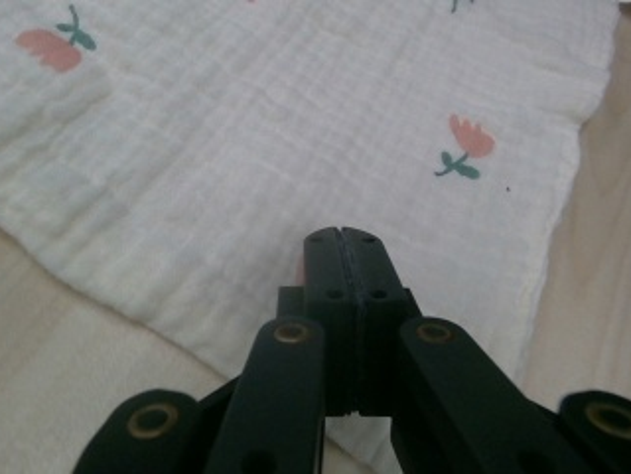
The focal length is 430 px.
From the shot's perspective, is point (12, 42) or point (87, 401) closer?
point (87, 401)

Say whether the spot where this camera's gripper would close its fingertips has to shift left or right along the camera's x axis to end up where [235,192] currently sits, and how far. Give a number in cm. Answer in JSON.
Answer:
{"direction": "left", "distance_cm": 2.8}

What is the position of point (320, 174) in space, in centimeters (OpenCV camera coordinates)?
(0.1, -1.9, 13.0)

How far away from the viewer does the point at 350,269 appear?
86 millimetres

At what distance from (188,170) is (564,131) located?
0.14 metres

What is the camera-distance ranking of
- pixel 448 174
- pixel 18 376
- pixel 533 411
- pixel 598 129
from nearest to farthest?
1. pixel 533 411
2. pixel 18 376
3. pixel 448 174
4. pixel 598 129

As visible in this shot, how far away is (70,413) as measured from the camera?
0.293ft

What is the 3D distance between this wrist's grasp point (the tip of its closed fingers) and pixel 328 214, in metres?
0.02

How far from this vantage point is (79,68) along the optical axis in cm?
12.4

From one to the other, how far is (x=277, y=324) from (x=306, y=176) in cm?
6.5

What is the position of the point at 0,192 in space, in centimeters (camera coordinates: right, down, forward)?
(-8.0, -1.1, 10.4)

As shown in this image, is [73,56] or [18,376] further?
[73,56]

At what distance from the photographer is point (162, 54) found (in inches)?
5.27

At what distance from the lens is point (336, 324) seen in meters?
0.08

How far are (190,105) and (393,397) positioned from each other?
10.0 centimetres

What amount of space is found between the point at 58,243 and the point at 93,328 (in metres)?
0.02

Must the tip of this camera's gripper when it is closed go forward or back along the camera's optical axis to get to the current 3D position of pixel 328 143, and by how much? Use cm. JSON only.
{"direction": "forward", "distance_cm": 2.2}

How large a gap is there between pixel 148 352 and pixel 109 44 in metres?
0.10

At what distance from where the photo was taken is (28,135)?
0.368 ft

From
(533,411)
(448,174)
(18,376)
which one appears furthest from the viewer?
(448,174)

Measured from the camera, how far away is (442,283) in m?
0.12

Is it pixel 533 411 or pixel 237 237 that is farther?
pixel 237 237

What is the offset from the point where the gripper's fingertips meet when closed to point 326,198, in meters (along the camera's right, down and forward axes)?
(-0.002, -0.019, 0.013)

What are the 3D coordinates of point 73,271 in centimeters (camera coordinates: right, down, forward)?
(-5.9, 0.8, 10.1)

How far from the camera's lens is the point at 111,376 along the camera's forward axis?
0.09 m

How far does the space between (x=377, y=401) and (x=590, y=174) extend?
13.1cm

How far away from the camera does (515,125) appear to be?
0.524ft
